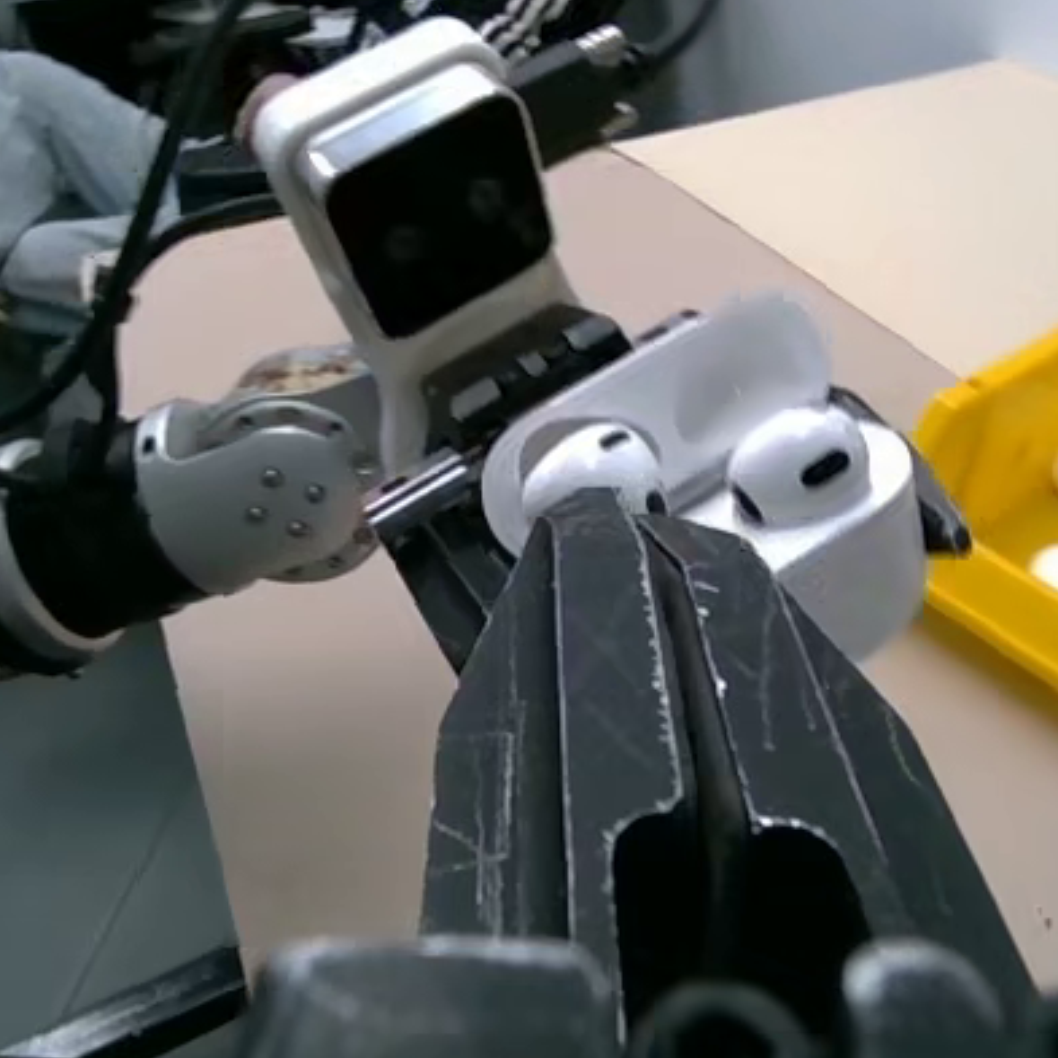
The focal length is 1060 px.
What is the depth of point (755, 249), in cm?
63.8
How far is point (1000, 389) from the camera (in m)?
0.365
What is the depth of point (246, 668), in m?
0.383
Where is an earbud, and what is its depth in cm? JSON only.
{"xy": [798, 472], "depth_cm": 13.5}
